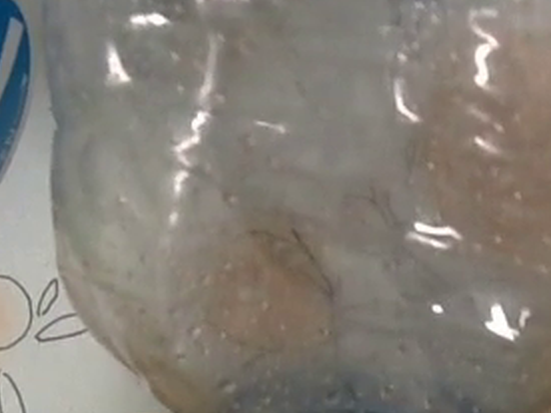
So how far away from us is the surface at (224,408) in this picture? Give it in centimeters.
6 centimeters

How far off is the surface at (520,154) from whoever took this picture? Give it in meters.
0.05 meters

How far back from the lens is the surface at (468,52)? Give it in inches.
2 inches

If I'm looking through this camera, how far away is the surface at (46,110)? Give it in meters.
0.10 meters

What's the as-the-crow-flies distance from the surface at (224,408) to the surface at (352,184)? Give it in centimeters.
2 centimeters

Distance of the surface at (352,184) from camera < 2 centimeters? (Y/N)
N

